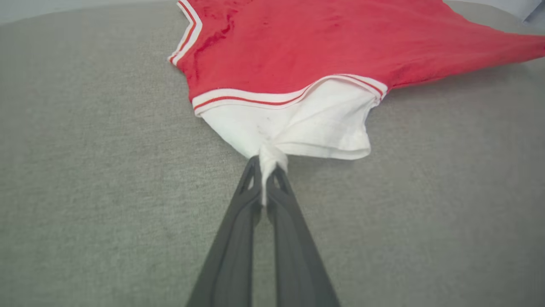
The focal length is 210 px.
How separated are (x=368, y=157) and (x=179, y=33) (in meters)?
0.255

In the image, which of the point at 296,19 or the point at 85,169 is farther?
the point at 296,19

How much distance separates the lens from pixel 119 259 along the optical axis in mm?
120

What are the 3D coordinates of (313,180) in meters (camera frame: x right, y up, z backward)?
(0.030, -0.025, -0.155)

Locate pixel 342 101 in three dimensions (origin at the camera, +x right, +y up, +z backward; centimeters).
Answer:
(5.6, 3.6, -16.5)

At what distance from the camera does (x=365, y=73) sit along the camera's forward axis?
0.649 ft

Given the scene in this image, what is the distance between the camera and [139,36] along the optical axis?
24.3cm

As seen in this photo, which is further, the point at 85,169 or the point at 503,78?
the point at 503,78

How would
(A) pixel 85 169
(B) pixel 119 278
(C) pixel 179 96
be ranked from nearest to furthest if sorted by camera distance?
(B) pixel 119 278 → (A) pixel 85 169 → (C) pixel 179 96

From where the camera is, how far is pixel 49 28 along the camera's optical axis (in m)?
0.257

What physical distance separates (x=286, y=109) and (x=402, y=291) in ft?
0.483

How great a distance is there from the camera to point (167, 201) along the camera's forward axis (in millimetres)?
138

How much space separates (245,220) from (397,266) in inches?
4.85

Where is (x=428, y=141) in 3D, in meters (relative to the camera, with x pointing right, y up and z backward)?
(0.138, 0.005, -0.182)

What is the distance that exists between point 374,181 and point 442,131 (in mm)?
95

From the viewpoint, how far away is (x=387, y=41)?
0.241 metres

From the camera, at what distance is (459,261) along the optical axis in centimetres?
13.7

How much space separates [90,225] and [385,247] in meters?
0.193

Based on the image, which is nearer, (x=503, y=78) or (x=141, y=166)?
(x=141, y=166)

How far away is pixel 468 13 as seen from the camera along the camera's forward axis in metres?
0.366

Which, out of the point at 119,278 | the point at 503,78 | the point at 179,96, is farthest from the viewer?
the point at 503,78

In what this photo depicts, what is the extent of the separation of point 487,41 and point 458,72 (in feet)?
0.333

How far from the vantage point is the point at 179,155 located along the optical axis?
0.155 meters
